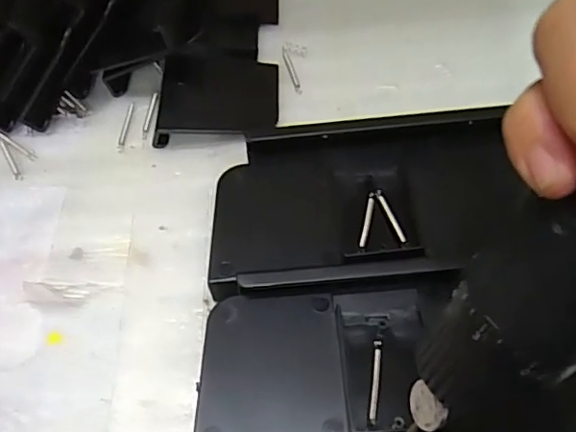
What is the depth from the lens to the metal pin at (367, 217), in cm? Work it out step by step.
Opposite edges: (373, 192), (361, 249)
Actual size parallel to the image plane ≈ 2.8 cm
Size in pixels = sqrt((373 - 361)^2 + (249 - 192)^2) = 58 px
Focal length ≈ 570 px
Depth = focal length * actual size / size in pixels = 570 * 2.8 / 58 = 27.5 cm
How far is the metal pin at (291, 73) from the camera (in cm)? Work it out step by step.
Opposite edges: (283, 50), (299, 90)
Actual size parallel to the image plane ≈ 2.7 cm
Size in pixels = sqrt((299 - 283)^2 + (90 - 50)^2) = 43 px
Depth = focal length * actual size / size in pixels = 570 * 2.7 / 43 = 35.8 cm
